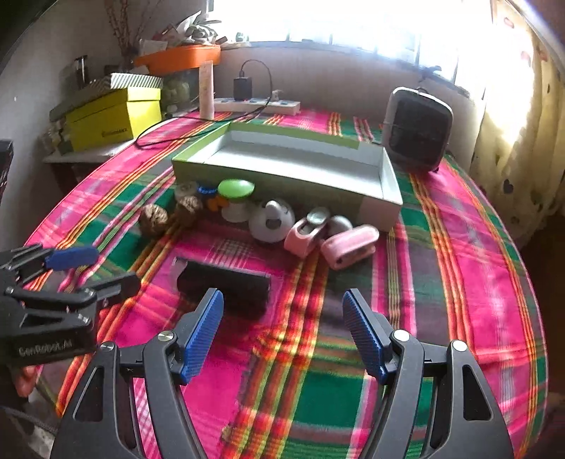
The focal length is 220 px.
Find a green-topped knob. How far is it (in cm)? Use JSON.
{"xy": [236, 192], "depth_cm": 18.0}
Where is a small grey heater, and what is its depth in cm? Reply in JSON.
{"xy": [417, 129], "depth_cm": 27.0}
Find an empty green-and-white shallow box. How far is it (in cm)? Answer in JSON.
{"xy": [293, 159], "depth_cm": 28.8}
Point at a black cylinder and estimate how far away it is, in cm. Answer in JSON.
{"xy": [226, 286], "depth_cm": 12.4}
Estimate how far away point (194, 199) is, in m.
0.186
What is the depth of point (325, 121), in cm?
45.2
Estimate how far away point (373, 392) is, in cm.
10.0
